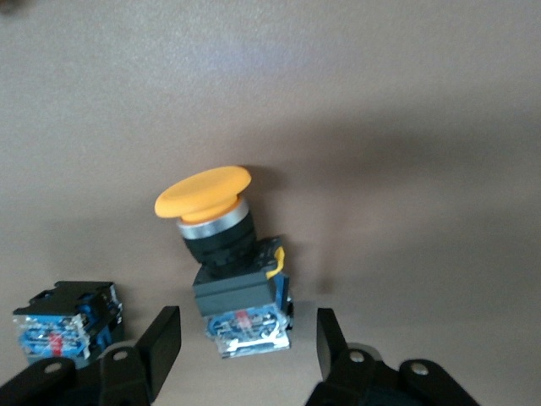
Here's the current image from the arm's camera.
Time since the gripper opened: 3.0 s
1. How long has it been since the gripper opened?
It has been 3.0 s since the gripper opened.
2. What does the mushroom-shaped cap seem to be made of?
Smooth plastic
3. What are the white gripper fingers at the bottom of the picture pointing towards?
The gripper fingers are black, not white; they point up towards the switch.
4. Verify: pixel (57, 333) has smaller depth from the camera than pixel (412, 73). Yes or no?
no
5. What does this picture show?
A push-button switch with a yellow mushroom-shaped cap lies on a plain pale surface beside a small black and blue block, with two black gripper fingers at the bottom edge.
